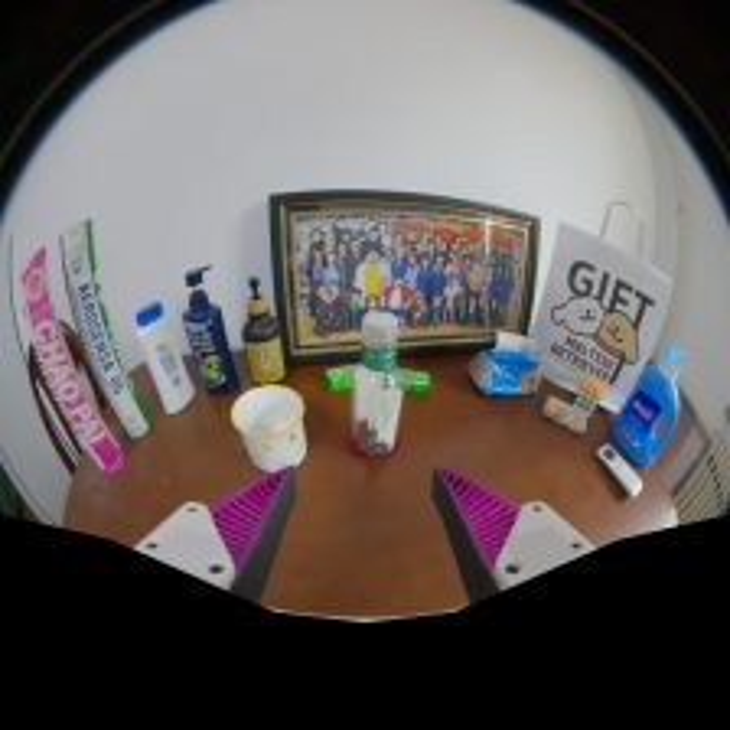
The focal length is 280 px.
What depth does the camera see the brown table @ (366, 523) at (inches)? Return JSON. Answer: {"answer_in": 12.2}
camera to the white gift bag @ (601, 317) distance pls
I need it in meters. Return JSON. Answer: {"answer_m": 0.425}
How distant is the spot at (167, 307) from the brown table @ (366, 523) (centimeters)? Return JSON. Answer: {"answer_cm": 60.0}
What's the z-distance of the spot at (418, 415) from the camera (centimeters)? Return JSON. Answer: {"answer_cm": 47.6}
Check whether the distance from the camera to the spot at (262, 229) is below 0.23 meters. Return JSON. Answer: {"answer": false}
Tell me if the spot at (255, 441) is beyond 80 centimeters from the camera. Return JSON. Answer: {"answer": false}
